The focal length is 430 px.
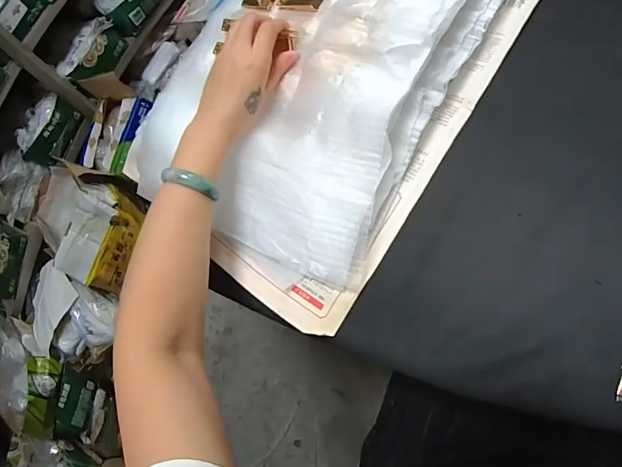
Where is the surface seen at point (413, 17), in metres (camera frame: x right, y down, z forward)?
(0.080, -0.188, 0.330)

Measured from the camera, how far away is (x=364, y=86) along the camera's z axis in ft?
1.122

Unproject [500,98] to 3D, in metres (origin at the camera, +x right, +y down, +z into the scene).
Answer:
(0.182, -0.135, 0.376)

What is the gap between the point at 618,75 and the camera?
0.327 m

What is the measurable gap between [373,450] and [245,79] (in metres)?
0.419

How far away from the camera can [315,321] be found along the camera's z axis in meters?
0.380

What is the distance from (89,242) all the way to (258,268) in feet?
2.509

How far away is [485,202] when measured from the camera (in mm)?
351

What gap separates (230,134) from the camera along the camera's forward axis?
0.378 meters

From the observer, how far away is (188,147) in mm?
376

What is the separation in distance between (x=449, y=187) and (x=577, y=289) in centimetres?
14.7

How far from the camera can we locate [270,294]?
1.319 ft

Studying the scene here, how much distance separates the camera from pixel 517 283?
318 mm

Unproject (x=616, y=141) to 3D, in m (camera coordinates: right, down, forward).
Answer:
(0.276, -0.085, 0.312)

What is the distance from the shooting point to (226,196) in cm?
41.8
